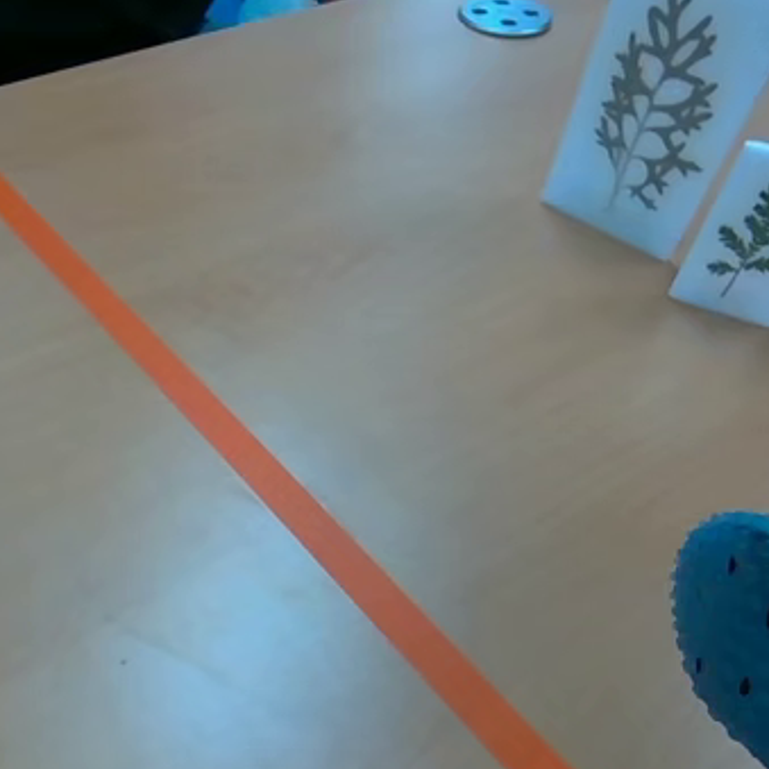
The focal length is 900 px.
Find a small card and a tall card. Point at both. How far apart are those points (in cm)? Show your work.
Small card: pixel (765, 230), depth ~ 45.9 cm
Tall card: pixel (672, 98), depth ~ 47.8 cm
Gap in the image plane ~ 8.7 cm
Depth gap = 47.8 - 45.9 = 1.9 cm
Straight-line distance = sqrt(gap in the image plane**2 + depth gap**2) = sqrt(8.7**2 + 1.9**2) = 8.9 cm
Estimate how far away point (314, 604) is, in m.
0.362
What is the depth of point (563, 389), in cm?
45.2
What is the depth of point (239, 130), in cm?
59.8
